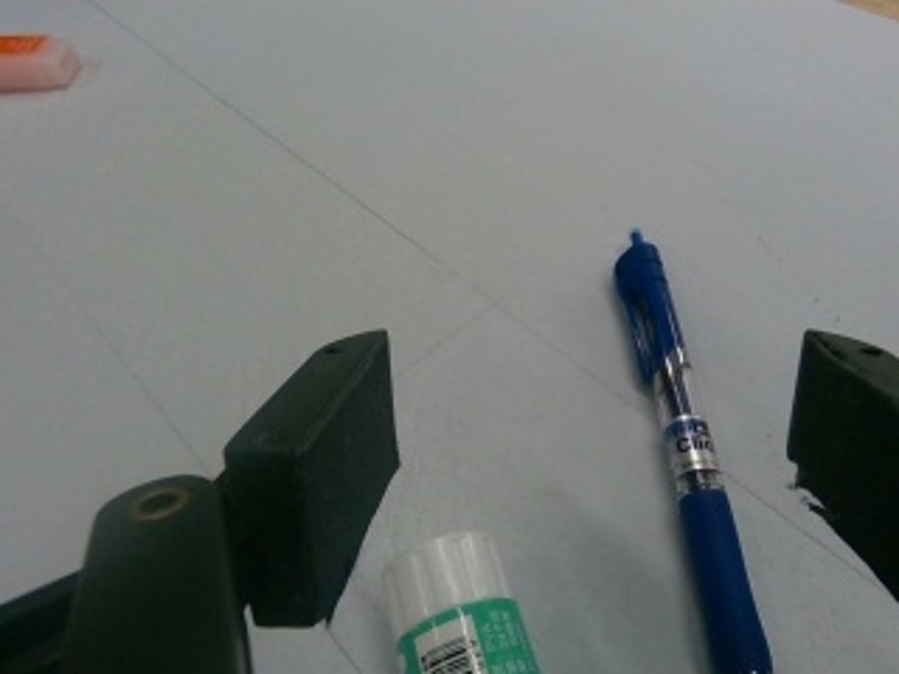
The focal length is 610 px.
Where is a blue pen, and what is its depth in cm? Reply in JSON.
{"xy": [748, 644], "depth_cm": 12.3}
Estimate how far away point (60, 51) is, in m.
0.270
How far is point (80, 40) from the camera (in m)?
0.301
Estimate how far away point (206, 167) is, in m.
0.237
